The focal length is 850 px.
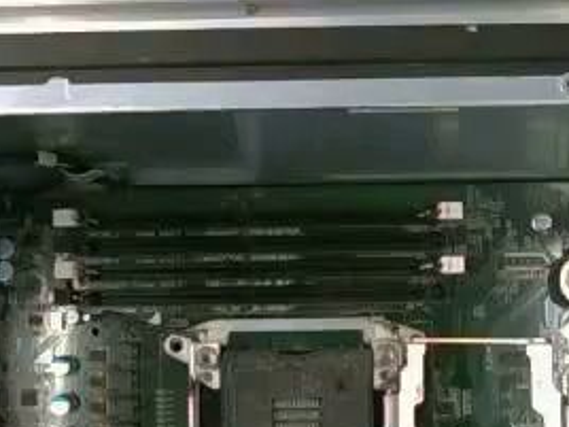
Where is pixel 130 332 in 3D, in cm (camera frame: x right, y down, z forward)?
(-6.1, 4.7, 33.0)

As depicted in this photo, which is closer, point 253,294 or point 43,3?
point 253,294

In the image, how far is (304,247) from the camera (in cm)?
33.5

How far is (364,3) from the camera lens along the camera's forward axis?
373 mm

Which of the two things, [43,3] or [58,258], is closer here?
[58,258]

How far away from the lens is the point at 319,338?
330mm

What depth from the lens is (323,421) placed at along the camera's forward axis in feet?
1.064

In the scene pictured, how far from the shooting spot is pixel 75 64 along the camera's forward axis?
0.627 feet

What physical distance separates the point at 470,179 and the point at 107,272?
0.149 meters

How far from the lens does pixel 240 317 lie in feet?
1.089

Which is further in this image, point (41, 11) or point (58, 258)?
point (41, 11)

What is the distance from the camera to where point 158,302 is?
33.1 cm

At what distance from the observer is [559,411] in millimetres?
283

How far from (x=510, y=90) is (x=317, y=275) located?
6.08 inches

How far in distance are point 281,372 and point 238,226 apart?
0.060 m

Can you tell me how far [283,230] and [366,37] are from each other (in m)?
0.151

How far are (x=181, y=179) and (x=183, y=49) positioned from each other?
15.1 cm

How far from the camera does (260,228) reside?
1.100ft

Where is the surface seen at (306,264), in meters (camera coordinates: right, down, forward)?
(0.009, 0.020, 0.334)

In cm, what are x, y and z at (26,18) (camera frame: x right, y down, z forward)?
(-11.3, -8.6, 37.0)

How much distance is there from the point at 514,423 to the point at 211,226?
142mm
